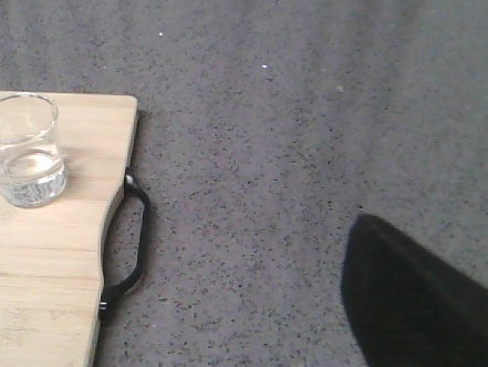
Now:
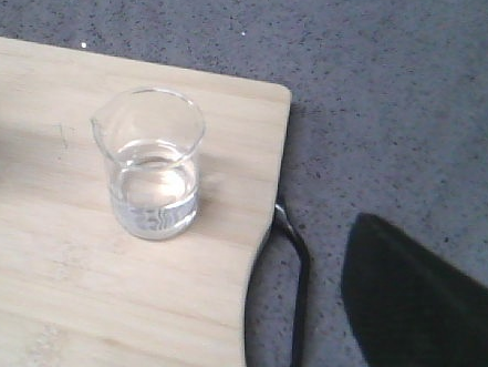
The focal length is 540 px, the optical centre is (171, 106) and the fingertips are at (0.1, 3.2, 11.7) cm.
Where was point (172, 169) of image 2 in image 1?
[41, 154]
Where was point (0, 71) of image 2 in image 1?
out of view
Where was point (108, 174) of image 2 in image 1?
out of view
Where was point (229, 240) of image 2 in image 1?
[90, 199]
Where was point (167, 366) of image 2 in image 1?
[44, 280]
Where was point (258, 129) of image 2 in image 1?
[112, 126]
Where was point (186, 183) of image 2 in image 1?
[53, 161]
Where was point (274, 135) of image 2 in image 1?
[124, 129]
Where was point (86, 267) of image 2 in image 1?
out of view
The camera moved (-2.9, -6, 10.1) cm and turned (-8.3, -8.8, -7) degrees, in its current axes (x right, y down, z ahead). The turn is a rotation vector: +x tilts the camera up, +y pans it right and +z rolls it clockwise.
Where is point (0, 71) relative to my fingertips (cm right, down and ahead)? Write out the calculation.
Match in image 1: out of view, so can't triangulate
Depth by eye ≈ 35.0 cm
Right of the camera = (x − centre x) × depth / focal length = (0 − 171) × 35.0 / 540 = -11.1 cm
Down from the camera = (y − centre y) × depth / focal length = (71 − 106) × 35.0 / 540 = -2.3 cm
Offset = (right, down, depth) − fingertips = (-11.1, -2.3, 35.0) − (0.1, 3.2, 11.7) = (-11.2, -5.5, 23.3) cm
Would closing now pinch that exact spot? no
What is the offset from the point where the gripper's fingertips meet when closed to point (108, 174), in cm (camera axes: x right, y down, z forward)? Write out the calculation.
Match in image 1: out of view, so can't triangulate
Depth by eye ≈ 24.3 cm
Right of the camera = (x − centre x) × depth / focal length = (108 − 171) × 24.3 / 540 = -2.8 cm
Down from the camera = (y − centre y) × depth / focal length = (174 − 106) × 24.3 / 540 = 3.1 cm
Offset = (right, down, depth) − fingertips = (-2.8, 3.1, 24.3) − (0.1, 3.2, 11.7) = (-2.9, -0.1, 12.6) cm
Would closing now pinch that exact spot? no
